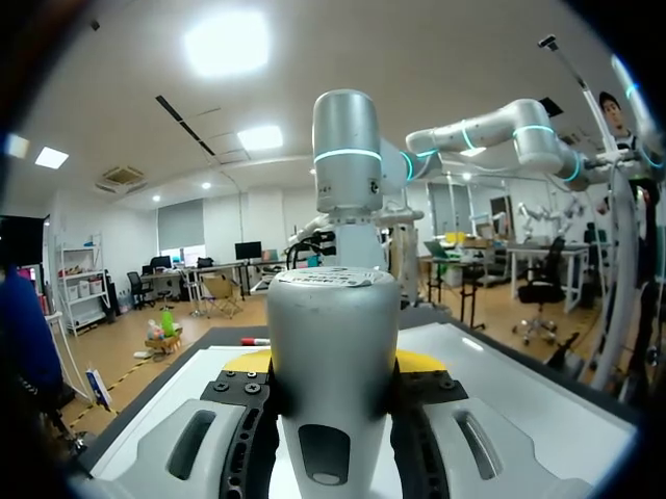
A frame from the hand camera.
If you measured from the camera, would the point at (216, 324) or the point at (310, 178) be closer?
Answer: the point at (216, 324)
Along the viewing direction, how far away is the point at (400, 108)?
Answer: 7.4 ft
Depth of the point at (465, 96) from the viewer?
Answer: 5.8 ft
If I drew a straight line from the point at (259, 203) to the point at (310, 178), how long would it be?
Answer: 4.3 ft
